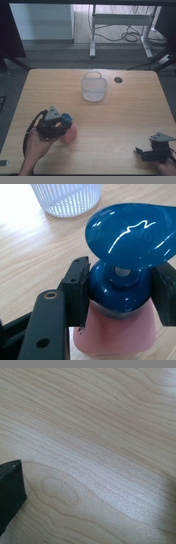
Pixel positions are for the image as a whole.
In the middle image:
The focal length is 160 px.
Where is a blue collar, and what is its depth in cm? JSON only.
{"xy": [118, 290], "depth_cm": 9.1}
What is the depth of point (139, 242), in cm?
6.2
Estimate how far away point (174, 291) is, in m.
0.078
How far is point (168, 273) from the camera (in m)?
0.087
